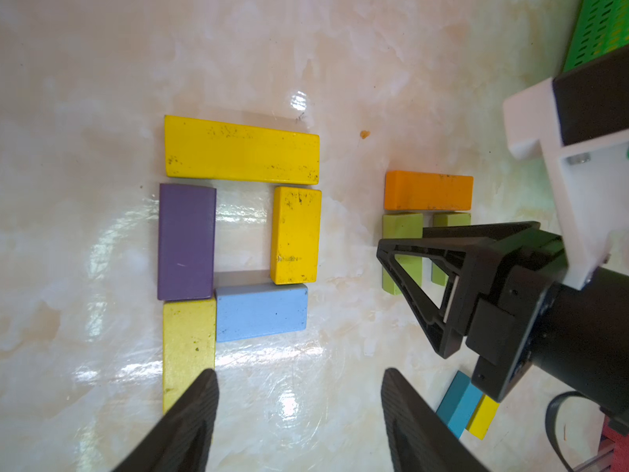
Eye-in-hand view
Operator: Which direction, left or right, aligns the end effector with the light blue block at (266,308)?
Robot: Left, that's it.
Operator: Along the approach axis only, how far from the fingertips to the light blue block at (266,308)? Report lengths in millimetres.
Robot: The light blue block at (266,308) is 68mm ahead.
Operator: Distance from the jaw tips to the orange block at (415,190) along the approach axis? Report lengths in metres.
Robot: Roughly 0.137m.
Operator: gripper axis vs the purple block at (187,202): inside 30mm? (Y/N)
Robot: N
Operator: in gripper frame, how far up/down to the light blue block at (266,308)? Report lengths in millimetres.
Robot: Shift 30mm down.
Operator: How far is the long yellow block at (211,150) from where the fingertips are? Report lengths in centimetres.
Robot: roughly 11.8cm
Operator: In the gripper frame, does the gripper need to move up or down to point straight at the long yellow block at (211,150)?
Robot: Move up.
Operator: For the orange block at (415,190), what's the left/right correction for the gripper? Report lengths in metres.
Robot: 0.089m to the right, more or less.
